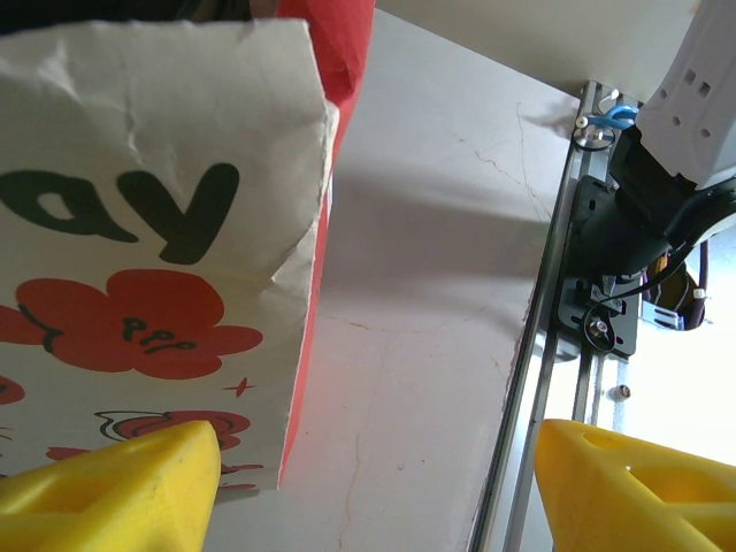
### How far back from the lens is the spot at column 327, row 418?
Estimated at 28.7cm.

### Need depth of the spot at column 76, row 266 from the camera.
Close to 7.9cm.

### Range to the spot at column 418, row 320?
The spot at column 418, row 320 sits about 34.1cm away.

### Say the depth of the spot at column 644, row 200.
Roughly 32.0cm.

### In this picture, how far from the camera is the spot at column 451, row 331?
Around 34.1cm.

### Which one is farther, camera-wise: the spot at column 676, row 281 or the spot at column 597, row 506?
The spot at column 676, row 281.

